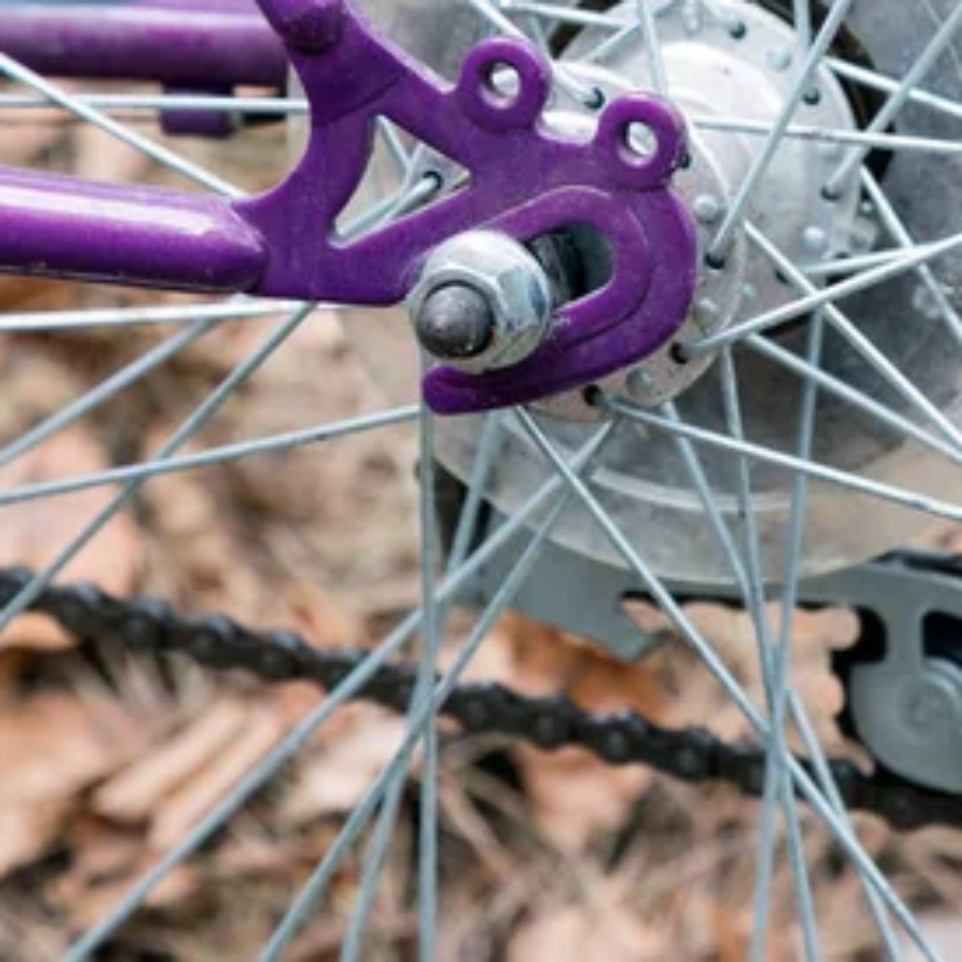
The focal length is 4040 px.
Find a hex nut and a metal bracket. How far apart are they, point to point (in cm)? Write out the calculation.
Hex nut: at (494, 288), depth ≈ 54.9 cm
Metal bracket: at (907, 655), depth ≈ 65.4 cm
Gap in the image plane ≈ 8.3 cm
Depth gap = 65.4 − 54.9 = 10.5 cm
Distance = √(gap in the image plane² + depth gap²) = √(8.3² + 10.5²) = 13.4 cm
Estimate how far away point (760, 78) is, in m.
0.603
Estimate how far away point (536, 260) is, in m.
0.559
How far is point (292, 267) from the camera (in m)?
0.565
